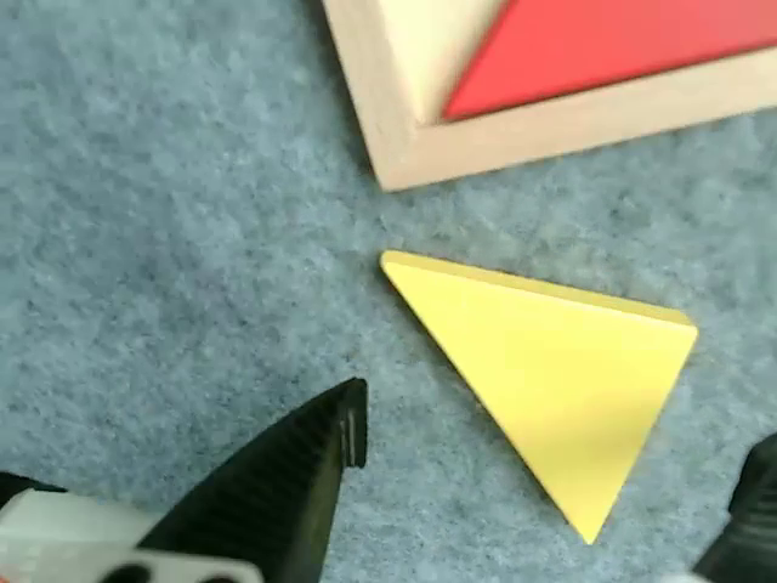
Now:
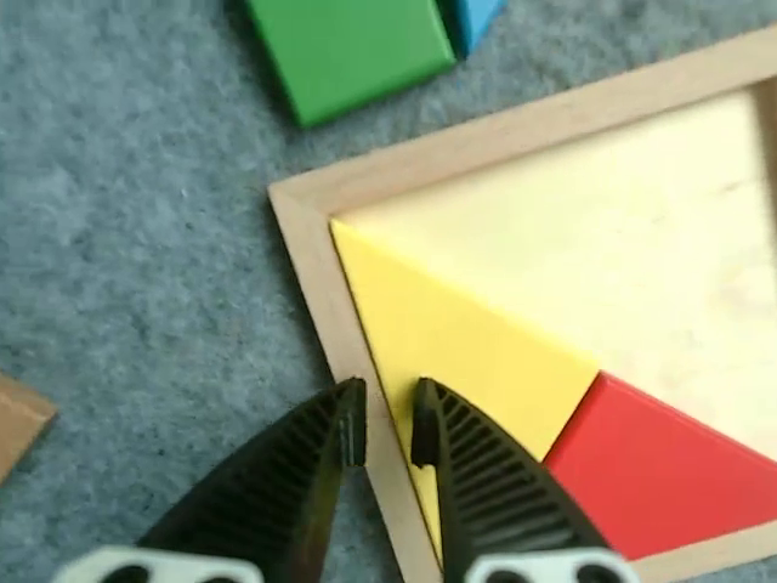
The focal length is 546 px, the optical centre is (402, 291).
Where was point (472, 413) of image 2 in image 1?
on the gripper
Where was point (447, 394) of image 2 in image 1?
on the gripper
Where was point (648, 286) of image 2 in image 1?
out of view
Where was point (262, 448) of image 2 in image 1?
on the gripper
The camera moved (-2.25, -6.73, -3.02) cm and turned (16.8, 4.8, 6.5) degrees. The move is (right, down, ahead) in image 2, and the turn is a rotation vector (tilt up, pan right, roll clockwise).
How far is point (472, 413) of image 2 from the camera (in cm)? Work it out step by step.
Same point in image 1: it moves with the camera, so can't triangulate
Depth by eye ≈ 10.8 cm
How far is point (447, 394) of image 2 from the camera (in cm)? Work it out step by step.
Same point in image 1: it moves with the camera, so can't triangulate
Depth by eye ≈ 11.4 cm
